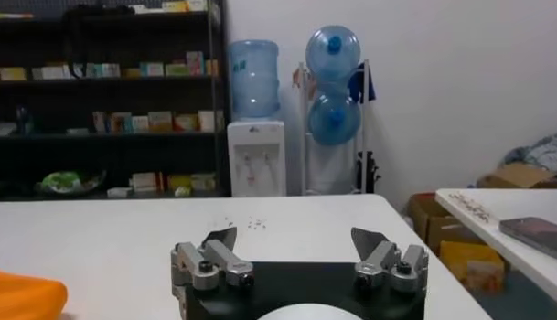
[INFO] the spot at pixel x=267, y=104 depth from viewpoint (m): 1.63
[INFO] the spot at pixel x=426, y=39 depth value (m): 1.79
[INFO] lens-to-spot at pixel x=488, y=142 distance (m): 1.92
